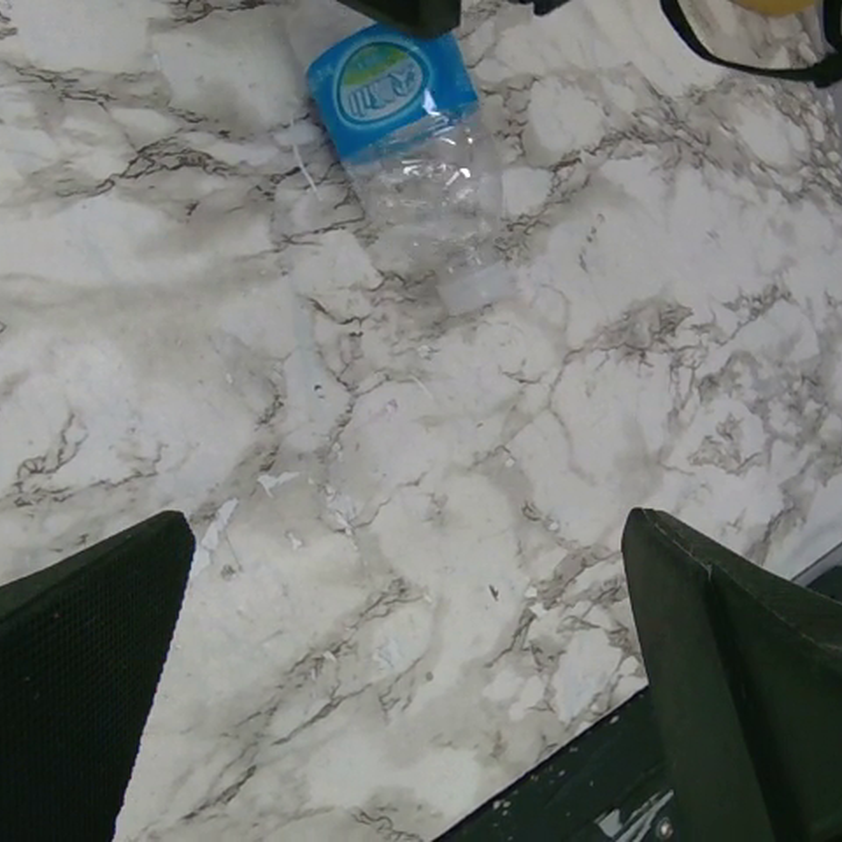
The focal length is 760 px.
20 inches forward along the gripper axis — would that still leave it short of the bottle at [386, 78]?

no

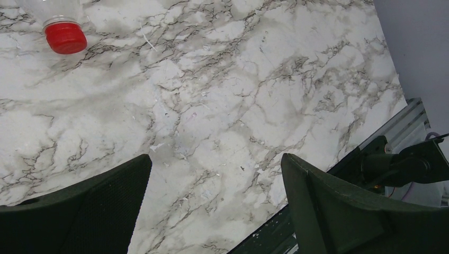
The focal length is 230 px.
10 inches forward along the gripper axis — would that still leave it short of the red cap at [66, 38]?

no

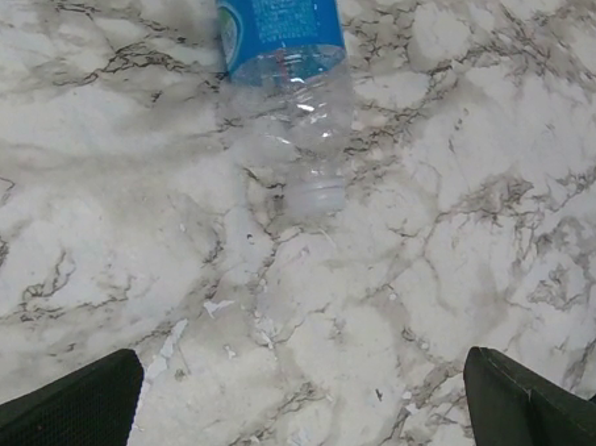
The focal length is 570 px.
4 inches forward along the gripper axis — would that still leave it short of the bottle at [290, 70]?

yes

